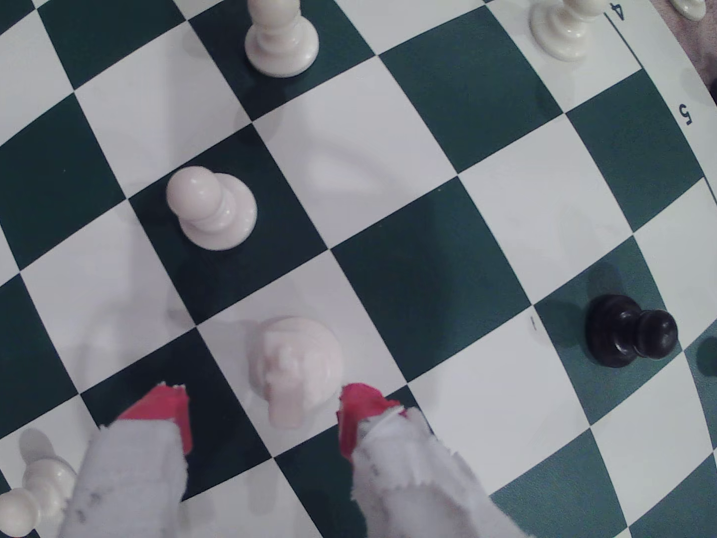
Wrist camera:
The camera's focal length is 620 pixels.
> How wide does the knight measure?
2.1 centimetres or so.
